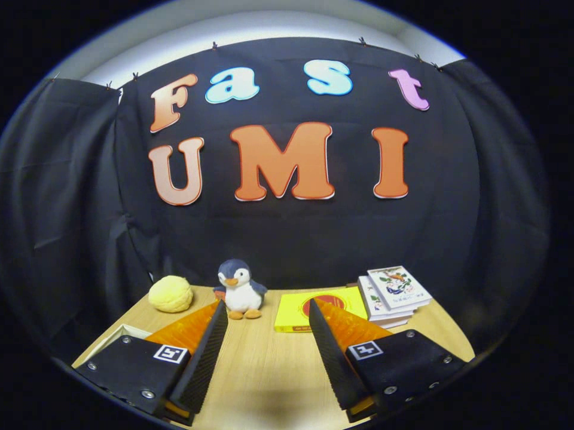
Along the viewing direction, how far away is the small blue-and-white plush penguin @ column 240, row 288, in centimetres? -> about 56.4 centimetres
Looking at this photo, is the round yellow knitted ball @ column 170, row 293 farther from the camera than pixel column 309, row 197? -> no
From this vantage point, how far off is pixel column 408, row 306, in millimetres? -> about 421 millimetres
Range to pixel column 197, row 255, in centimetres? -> about 86.6 centimetres
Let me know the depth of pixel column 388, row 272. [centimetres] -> about 61.6 centimetres
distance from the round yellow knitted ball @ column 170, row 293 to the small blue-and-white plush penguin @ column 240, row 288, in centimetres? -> about 25.2 centimetres
